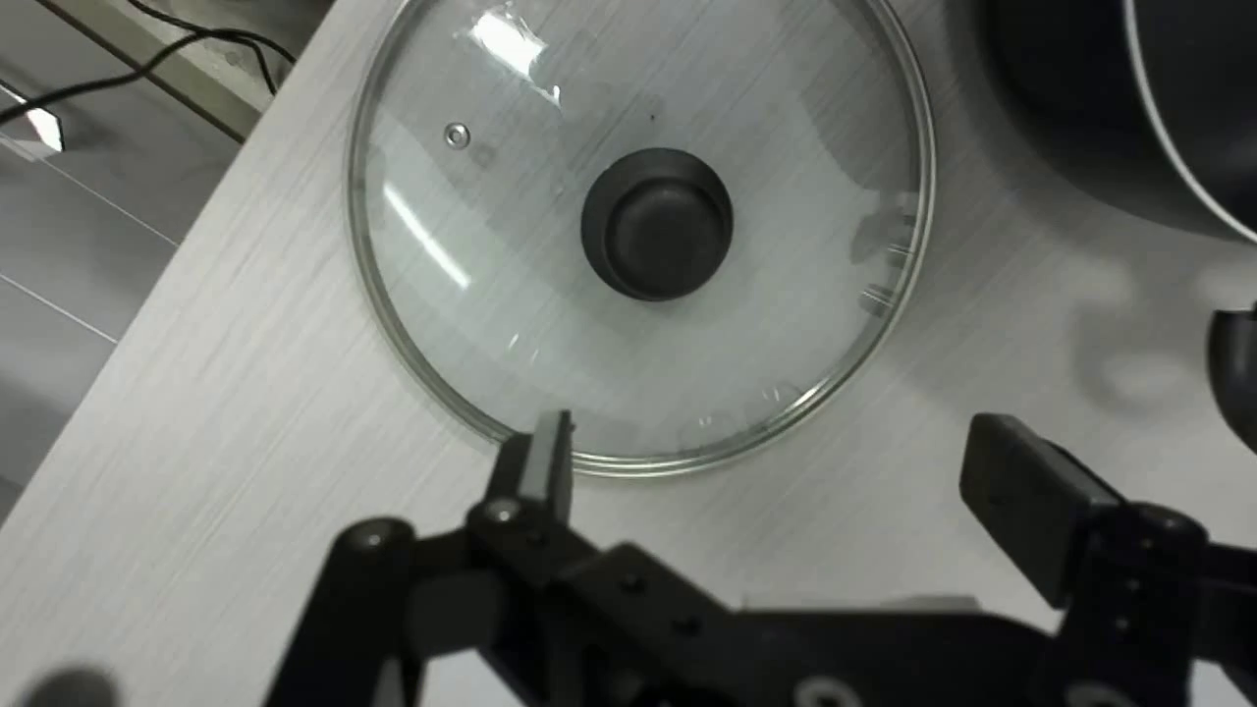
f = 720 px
Can the hand, opened 2 centimetres, get around the black knob @ 656,219? Yes or no?
no

